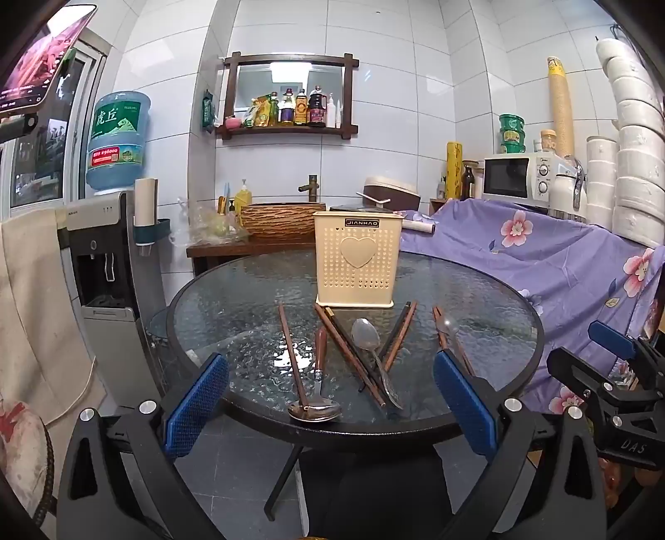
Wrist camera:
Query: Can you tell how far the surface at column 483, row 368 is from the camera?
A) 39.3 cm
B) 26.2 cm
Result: B) 26.2 cm
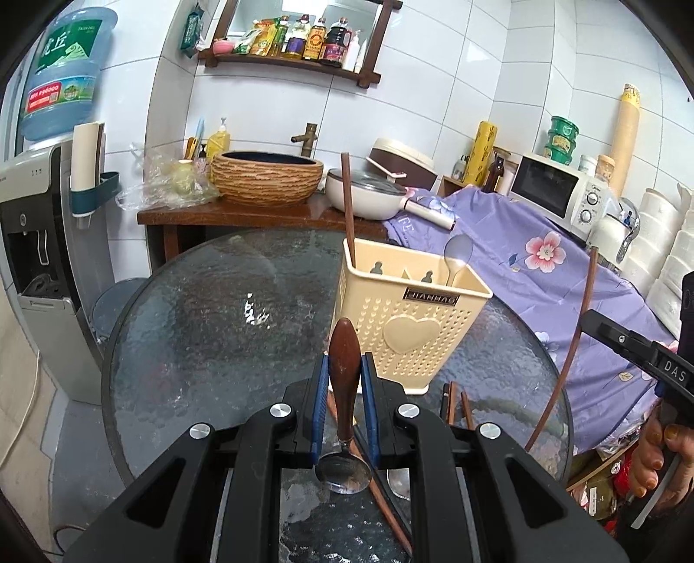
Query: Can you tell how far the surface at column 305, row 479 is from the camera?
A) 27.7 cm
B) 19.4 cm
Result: B) 19.4 cm
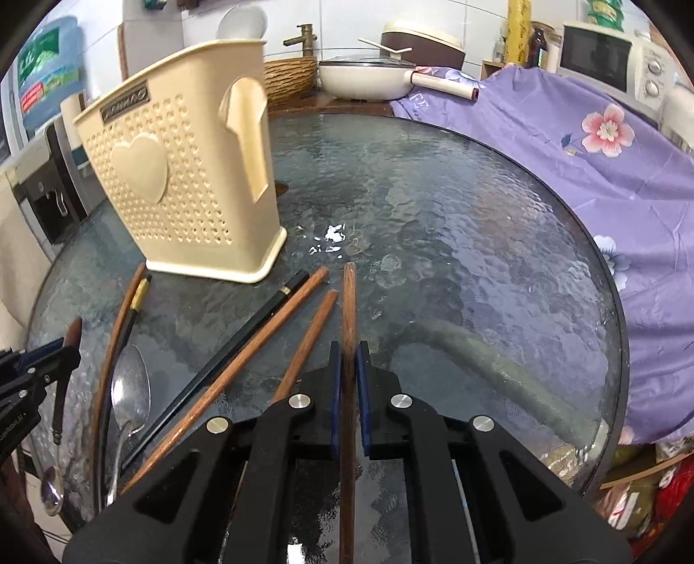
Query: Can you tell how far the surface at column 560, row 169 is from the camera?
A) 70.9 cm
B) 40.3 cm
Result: B) 40.3 cm
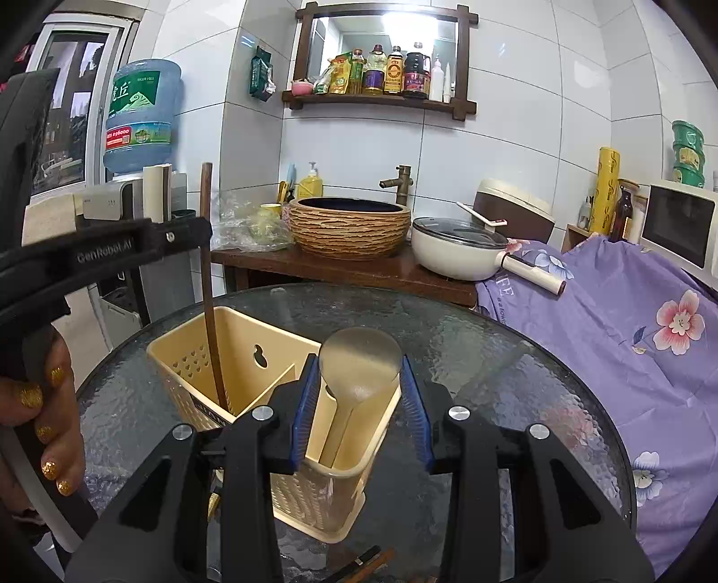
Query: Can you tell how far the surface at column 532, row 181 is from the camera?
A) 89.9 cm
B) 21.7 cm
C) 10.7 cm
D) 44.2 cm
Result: A) 89.9 cm
